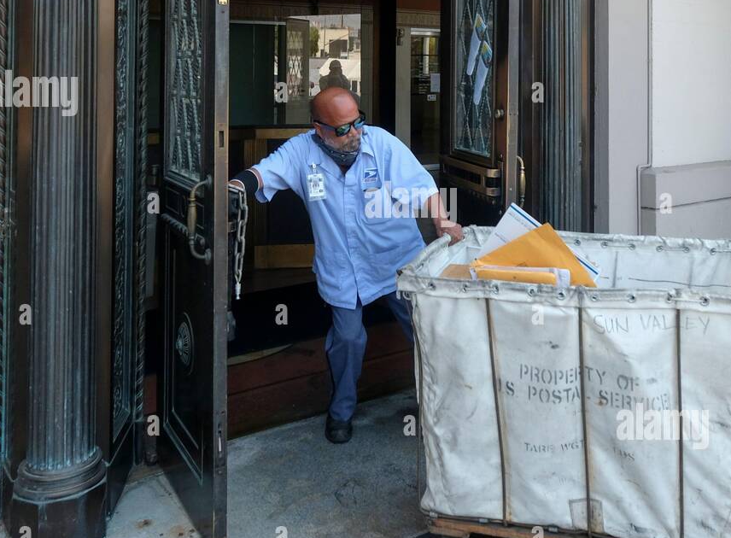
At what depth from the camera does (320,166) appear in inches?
164

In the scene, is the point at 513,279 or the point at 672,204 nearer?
the point at 513,279

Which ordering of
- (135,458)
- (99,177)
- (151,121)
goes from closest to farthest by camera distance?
(99,177) < (135,458) < (151,121)

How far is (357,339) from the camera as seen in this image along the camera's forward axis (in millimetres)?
4281

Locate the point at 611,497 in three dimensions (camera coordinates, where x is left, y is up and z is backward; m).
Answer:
(-0.76, -0.71, -2.70)

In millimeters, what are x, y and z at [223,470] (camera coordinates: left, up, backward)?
(515, -730, -3234)

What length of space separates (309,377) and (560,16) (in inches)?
98.3

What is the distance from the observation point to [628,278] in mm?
3370

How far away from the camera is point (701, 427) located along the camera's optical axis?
257cm

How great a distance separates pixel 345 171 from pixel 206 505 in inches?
66.1

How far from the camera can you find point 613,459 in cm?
267

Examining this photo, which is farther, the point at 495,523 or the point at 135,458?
the point at 135,458

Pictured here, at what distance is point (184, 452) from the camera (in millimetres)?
3572

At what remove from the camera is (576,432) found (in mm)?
2694

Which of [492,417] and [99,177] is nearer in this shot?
[492,417]

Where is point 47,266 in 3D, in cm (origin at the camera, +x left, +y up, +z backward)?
(114, 1, -320)

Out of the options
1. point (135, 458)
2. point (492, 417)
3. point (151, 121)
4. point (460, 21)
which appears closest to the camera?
point (492, 417)

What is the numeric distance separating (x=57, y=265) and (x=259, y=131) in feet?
16.3

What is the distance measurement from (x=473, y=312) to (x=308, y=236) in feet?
17.9

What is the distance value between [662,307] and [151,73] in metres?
4.56

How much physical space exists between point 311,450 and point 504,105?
1991 millimetres

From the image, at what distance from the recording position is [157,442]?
13.2ft

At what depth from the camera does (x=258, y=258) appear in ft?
26.4
